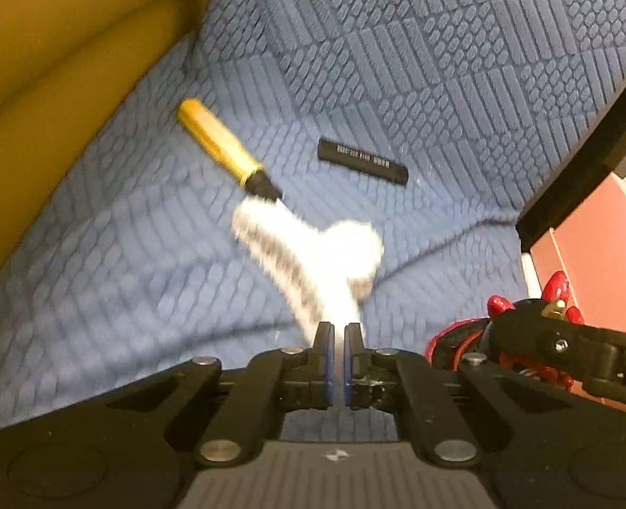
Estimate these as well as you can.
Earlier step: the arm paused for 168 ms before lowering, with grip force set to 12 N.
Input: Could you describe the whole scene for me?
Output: A blue quilted-looking fabric covers most of the view, with a fluffy white item, a yellow and black handled tool and a dark bar with printed text resting on it. A mustard-yellow padded surface is at the upper left, and a pinkish object with a dark edge is at the right, near some red parts. The black gripper fills the bottom of the picture.
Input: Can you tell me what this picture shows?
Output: A black gripper reaches toward a fuzzy white object on a blue textured cloth, with a yellow-handled tool and a small black bar lying nearby.
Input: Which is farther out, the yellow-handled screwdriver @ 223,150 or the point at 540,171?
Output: The point at 540,171
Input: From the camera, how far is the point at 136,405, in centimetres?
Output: Approximately 8.1 cm
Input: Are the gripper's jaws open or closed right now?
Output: Nearly closed
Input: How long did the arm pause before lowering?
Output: 168 ms
